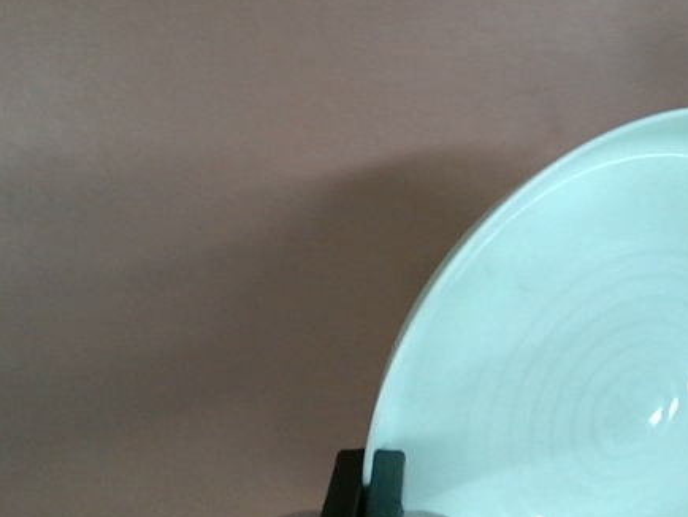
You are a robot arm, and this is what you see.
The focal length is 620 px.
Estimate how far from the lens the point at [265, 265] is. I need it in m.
About 0.297 m
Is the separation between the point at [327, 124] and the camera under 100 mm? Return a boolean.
False
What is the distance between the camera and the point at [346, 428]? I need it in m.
About 0.320 m
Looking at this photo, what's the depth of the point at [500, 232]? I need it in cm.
About 14.5 cm
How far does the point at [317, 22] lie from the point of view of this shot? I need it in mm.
About 270 mm
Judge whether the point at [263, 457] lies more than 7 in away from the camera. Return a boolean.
True
